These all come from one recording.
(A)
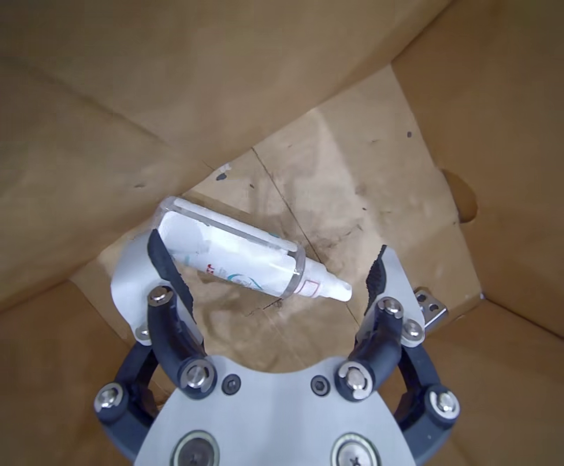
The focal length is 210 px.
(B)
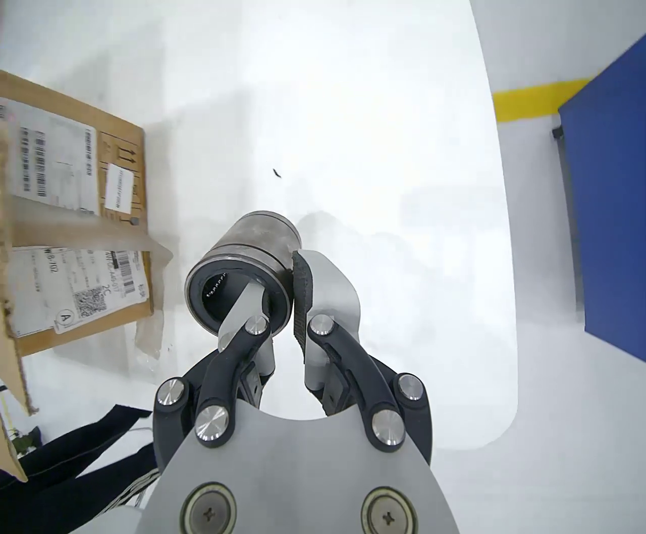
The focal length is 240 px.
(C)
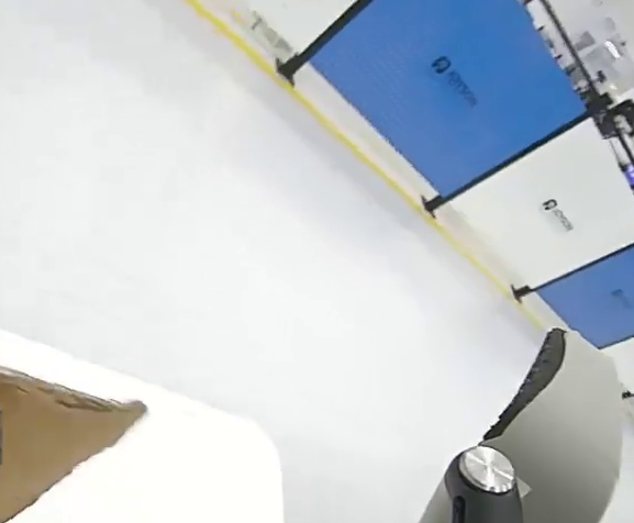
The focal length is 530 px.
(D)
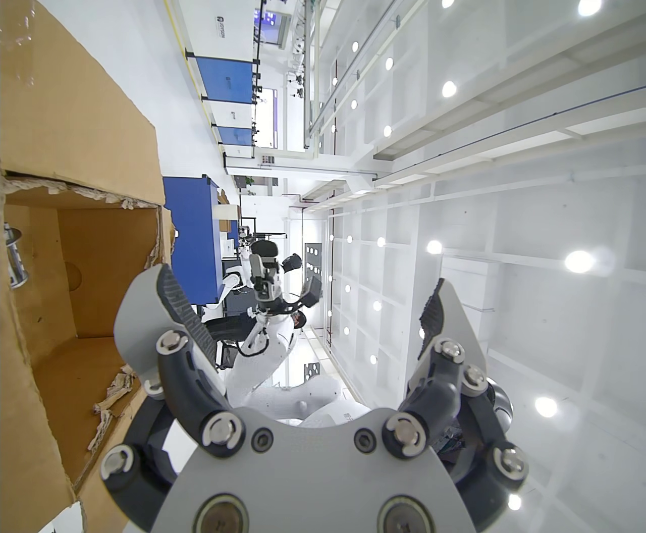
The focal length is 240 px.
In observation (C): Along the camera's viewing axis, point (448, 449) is 2.43 metres out.
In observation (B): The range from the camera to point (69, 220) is 0.23 metres.
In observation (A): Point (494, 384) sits 0.14 metres from the camera.
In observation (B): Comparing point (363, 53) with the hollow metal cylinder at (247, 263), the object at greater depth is point (363, 53).
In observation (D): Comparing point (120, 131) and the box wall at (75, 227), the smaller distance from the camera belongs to point (120, 131).
